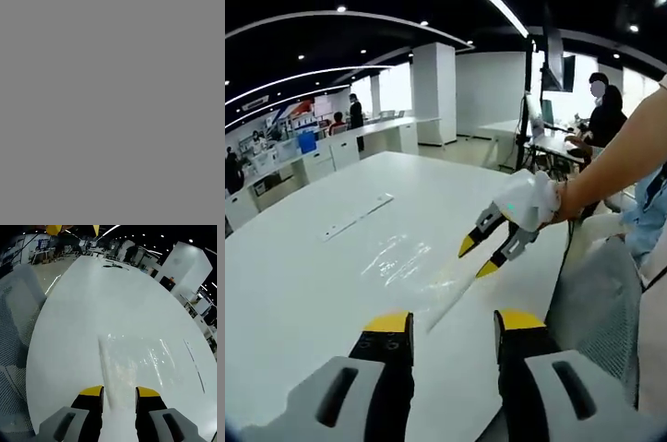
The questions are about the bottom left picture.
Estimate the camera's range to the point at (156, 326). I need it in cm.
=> 34.2
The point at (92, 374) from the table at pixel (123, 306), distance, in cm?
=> 27.2
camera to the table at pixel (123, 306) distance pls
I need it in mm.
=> 353
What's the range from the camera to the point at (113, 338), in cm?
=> 24.4
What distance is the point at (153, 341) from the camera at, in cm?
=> 28.0
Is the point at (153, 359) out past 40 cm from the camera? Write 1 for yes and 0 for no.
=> 0
